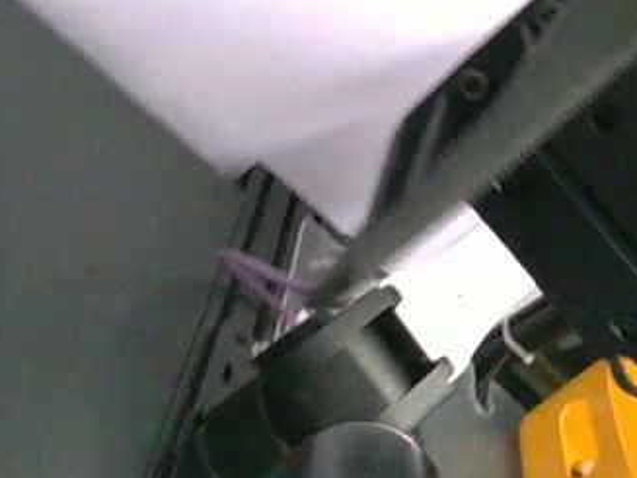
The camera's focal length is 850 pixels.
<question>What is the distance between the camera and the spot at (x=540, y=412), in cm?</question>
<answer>78.3 cm</answer>
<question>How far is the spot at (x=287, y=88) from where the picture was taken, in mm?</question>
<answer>687 mm</answer>
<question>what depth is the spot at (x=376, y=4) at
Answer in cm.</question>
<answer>64.1 cm</answer>
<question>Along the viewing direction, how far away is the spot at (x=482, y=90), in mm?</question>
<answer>175 mm</answer>
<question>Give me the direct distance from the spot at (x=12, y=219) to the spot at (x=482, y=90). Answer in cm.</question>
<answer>39.3 cm</answer>
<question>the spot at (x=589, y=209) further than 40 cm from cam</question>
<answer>nope</answer>
